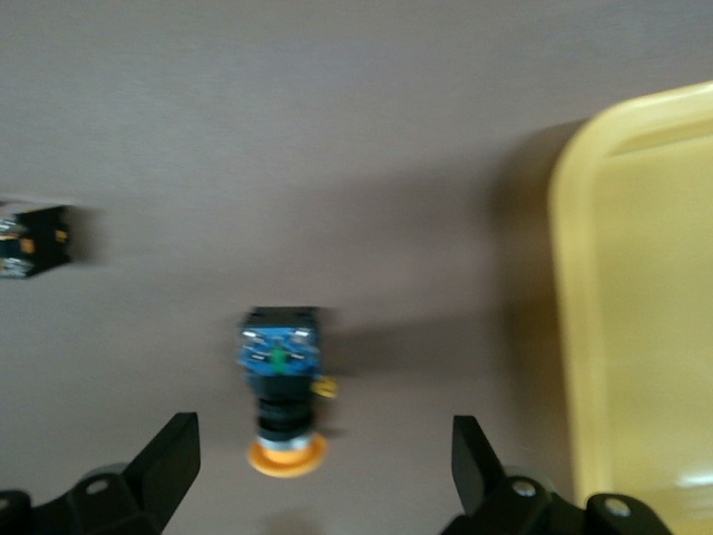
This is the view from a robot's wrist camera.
Input: The shallow yellow plastic tray at x=632, y=181: how do the jaws need to move on all three axes to get there? Reply in plain English.
Output: 141 mm to the right, 96 mm up and 49 mm forward to reach the shallow yellow plastic tray at x=632, y=181.
